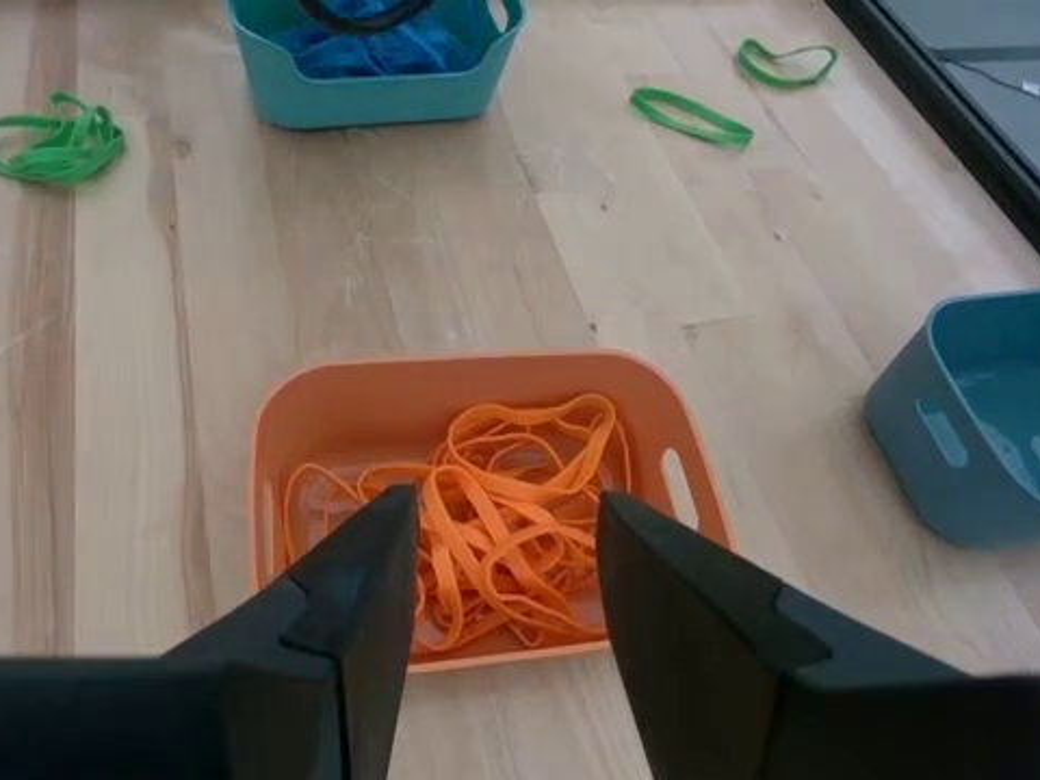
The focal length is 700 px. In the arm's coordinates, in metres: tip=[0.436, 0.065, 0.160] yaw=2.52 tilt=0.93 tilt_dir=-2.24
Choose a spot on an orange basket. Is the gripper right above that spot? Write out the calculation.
Orange basket: at (271, 469)
Where the gripper would land: (445, 696)
Gap right in the image ≈ -0.063 m
Gap up in the image ≈ 0.064 m
Image right, in the arm's axes = (cos(yaw), sin(yaw)) = (cos(2.52), sin(2.52)) = (-0.813, 0.582)
Image up, in the arm's axes = (-sin(yaw), cos(yaw)) = (-0.582, -0.813)
Move = gap right × image right + gap up × image up = -0.063 × (-0.813, 0.582) + 0.064 × (-0.582, -0.813) = (0.014, -0.089) m
Goal = tip + move = (0.436, 0.065) + (0.014, -0.089) = (0.450, -0.024) m
Distance to move = √(0.014² + (-0.089)²) = 0.090 m
Lined up (within 0.02 m)? 0.090 ≥ 0.02, so no
